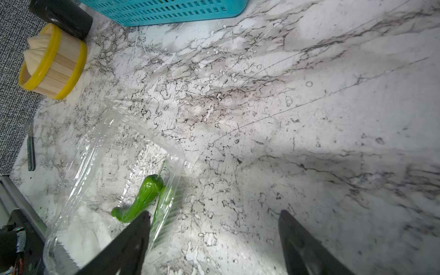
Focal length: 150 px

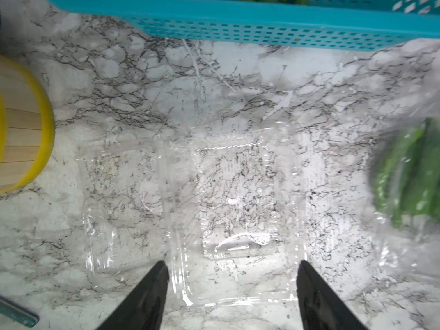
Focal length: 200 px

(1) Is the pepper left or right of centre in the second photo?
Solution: right
